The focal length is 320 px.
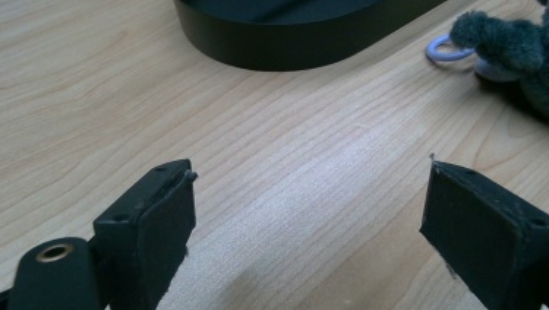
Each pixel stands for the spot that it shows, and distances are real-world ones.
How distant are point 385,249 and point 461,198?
0.06 meters

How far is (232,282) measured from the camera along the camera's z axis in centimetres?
12.1

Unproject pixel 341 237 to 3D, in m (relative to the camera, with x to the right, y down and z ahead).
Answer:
(0.027, 0.034, 0.128)

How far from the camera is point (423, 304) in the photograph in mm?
111

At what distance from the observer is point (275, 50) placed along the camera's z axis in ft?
0.59

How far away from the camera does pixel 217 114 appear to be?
0.17 meters

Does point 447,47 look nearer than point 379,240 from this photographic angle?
No

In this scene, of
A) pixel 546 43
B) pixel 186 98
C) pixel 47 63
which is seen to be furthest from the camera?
pixel 47 63

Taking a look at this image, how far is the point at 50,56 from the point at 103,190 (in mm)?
127

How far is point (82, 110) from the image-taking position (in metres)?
0.18

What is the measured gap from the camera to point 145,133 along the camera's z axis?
6.62 inches

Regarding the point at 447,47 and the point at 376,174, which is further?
the point at 447,47

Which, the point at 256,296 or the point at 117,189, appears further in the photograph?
the point at 117,189

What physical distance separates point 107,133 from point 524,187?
0.20 meters

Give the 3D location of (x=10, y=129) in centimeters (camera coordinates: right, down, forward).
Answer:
(-14.5, -1.4, 17.6)

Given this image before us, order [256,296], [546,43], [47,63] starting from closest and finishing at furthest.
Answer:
[256,296]
[546,43]
[47,63]

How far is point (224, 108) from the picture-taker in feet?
0.57

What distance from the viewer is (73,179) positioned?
0.15 meters

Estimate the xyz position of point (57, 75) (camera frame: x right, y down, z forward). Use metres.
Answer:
(-0.136, -0.050, 0.202)

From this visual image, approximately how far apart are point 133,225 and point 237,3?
209mm

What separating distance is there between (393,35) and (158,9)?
171 millimetres

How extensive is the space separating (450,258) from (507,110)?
12.2cm

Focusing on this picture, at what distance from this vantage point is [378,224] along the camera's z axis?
131mm
